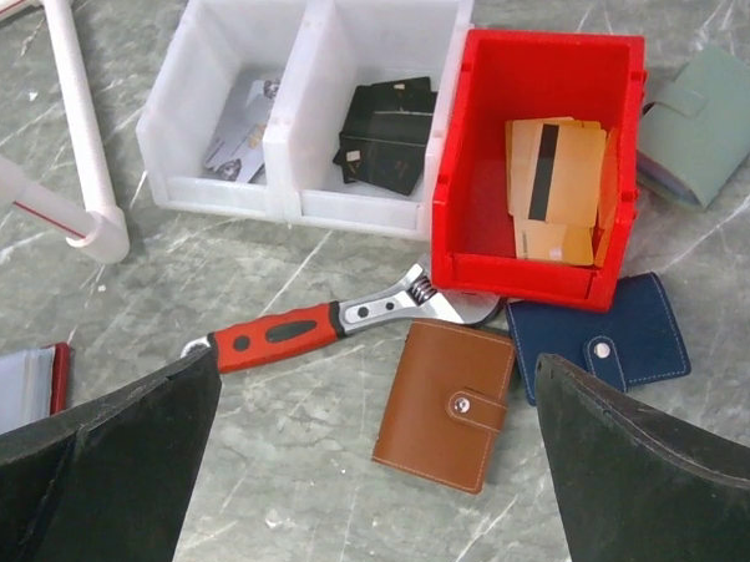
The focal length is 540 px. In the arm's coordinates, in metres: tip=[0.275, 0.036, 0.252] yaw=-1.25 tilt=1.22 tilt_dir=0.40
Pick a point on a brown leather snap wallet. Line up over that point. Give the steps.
Brown leather snap wallet: at (445, 405)
Spot straight below the gripper: (456, 437)
Offset right in the image ≈ -0.006 m
Offset up in the image ≈ 0.020 m
Image right, in the arm's axes = (cos(yaw), sin(yaw)) = (cos(-1.25), sin(-1.25)) = (0.315, -0.949)
Image up, in the arm's axes = (-sin(yaw), cos(yaw)) = (0.949, 0.315)
Move = offset right · image right + offset up · image up = -0.006 · (0.315, -0.949) + 0.020 · (0.949, 0.315) = (0.017, 0.012) m
Target = tip + move = (0.275, 0.036) + (0.017, 0.012) = (0.292, 0.048) m
Length of the move = √(0.017² + 0.012²) = 0.021 m
Already lined up (within 0.02 m)? 0.021 ≥ 0.02, so no
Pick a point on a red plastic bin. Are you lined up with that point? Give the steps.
Red plastic bin: at (530, 277)
Spot straight below the gripper: (456, 437)
Offset right in the image ≈ 0.055 m
Offset up in the image ≈ 0.101 m
Image right, in the arm's axes = (cos(yaw), sin(yaw)) = (cos(-1.25), sin(-1.25)) = (0.315, -0.949)
Image up, in the arm's axes = (-sin(yaw), cos(yaw)) = (0.949, 0.315)
Move = offset right · image right + offset up · image up = 0.055 · (0.315, -0.949) + 0.101 · (0.949, 0.315) = (0.113, -0.020) m
Target = tip + move = (0.275, 0.036) + (0.113, -0.020) = (0.388, 0.016) m
Length of the move = √(0.113² + (-0.020)²) = 0.115 m
Lined up (within 0.02 m)? 0.115 ≥ 0.02, so no
